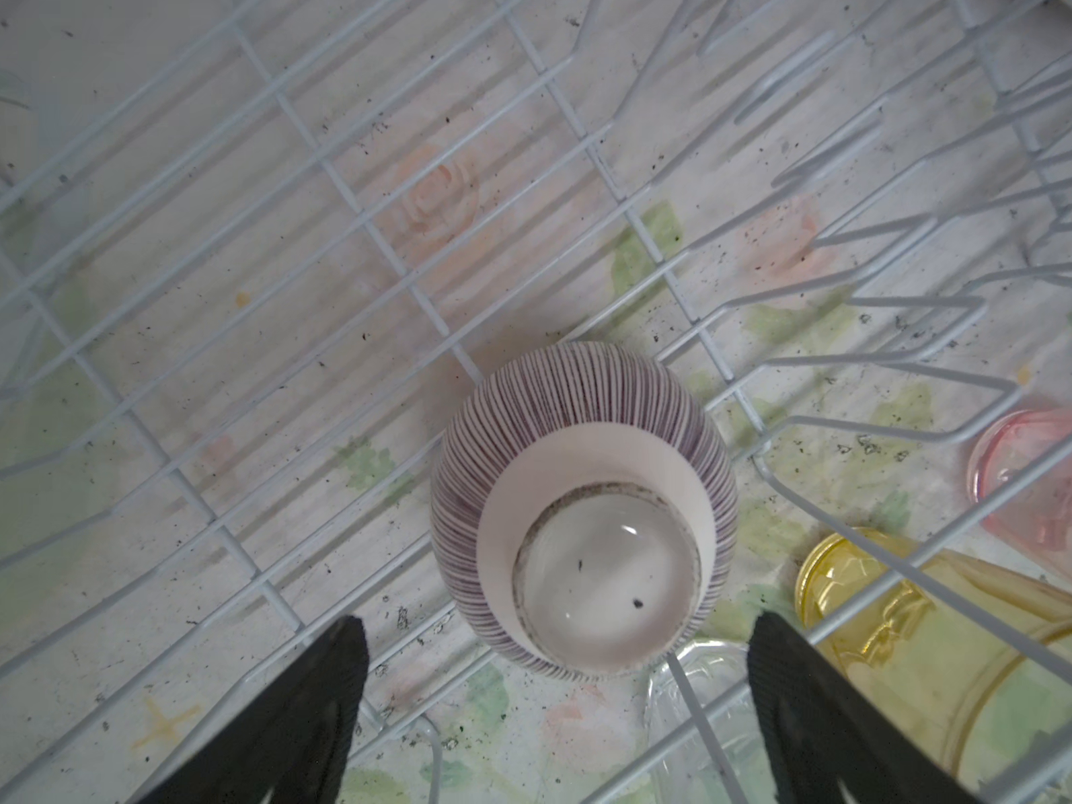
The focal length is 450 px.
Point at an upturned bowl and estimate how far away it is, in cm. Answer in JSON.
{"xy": [584, 500], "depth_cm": 11.3}
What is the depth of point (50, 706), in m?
0.20
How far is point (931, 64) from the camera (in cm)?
19.4
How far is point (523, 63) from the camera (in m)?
0.18
